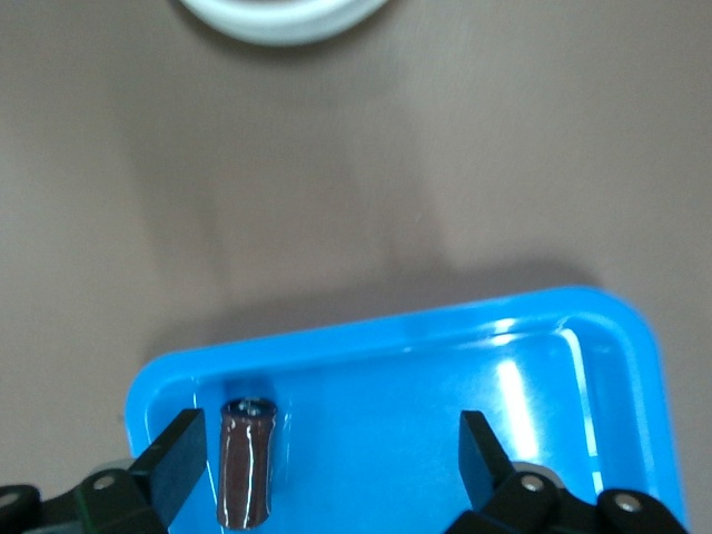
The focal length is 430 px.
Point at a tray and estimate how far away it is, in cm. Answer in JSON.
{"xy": [534, 367], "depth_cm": 22.3}
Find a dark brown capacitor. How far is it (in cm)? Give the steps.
Location: (247, 463)
Endpoints: (220, 463), (269, 465)
Size in the image = √((269 - 220)² + (465 - 463)²) = 49 px
Real size ≈ 2.5 cm
Depth = focal length · real size / size in the image = 430 · 2.5 / 49 = 21.9 cm
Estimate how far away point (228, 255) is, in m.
0.243
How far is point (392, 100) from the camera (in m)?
0.225
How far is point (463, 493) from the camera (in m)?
0.232
